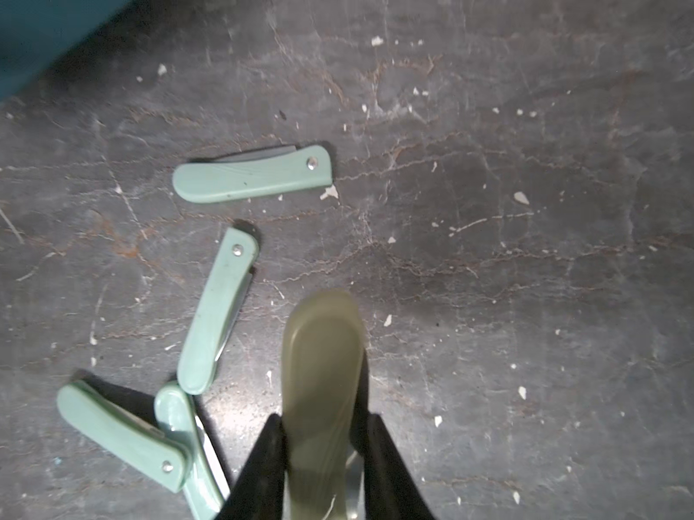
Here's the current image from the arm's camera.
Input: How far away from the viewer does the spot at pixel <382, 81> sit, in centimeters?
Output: Maybe 17.7 cm.
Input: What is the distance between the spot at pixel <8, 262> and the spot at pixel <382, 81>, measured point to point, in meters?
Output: About 0.268 m, straight-line.
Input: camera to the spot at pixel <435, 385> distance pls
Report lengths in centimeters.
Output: 17.6 cm, roughly.
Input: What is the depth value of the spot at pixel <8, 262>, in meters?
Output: I'd say 0.181 m.
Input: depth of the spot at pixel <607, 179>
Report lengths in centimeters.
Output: Around 17.6 cm.
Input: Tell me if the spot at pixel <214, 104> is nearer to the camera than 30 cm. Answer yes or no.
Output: Yes
